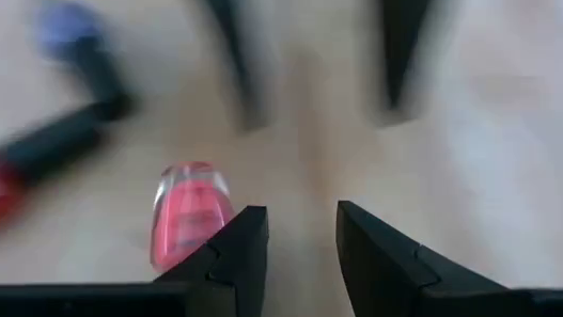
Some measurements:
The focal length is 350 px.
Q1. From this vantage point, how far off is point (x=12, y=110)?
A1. About 122 mm from the camera.

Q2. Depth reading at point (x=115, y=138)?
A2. It's roughly 122 mm from the lens.

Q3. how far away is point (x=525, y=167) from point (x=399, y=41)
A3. My estimate is 92 mm.

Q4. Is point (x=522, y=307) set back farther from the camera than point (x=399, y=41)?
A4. no

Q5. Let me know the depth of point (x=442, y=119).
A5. 165 mm or so.

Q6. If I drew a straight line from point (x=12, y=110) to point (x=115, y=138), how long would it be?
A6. 40 mm

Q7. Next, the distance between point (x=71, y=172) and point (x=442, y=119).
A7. It comes to 157 mm.

